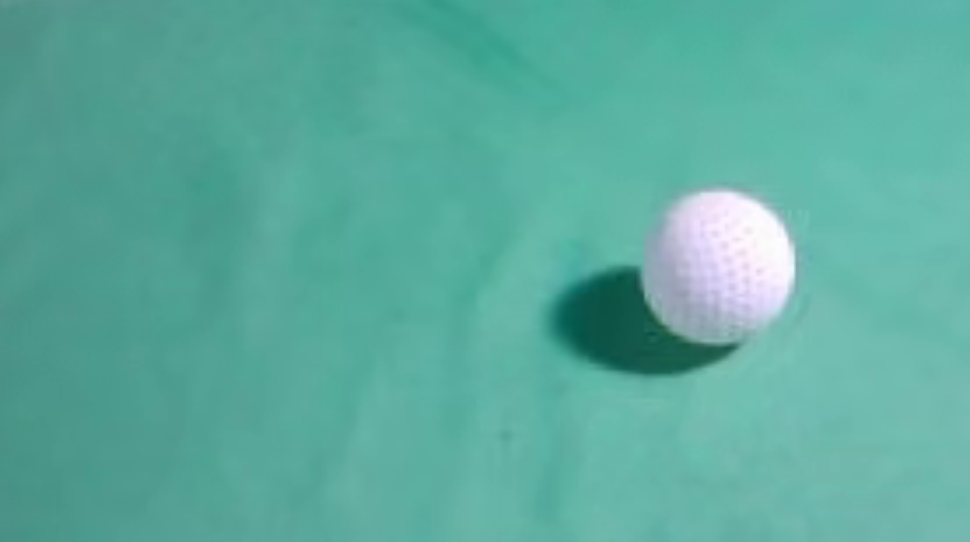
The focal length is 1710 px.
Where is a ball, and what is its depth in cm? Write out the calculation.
Pixel: (716, 264)
Endpoints: (717, 190), (717, 344)
Apparent size = 344 − 190 = 154 px
Actual size ≈ 4.0 cm
Depth = focal length × actual size / apparent size = 1710 × 4.0 / 154 = 44.4 cm
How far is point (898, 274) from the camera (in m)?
0.483
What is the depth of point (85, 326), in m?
0.479
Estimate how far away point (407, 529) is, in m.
0.426
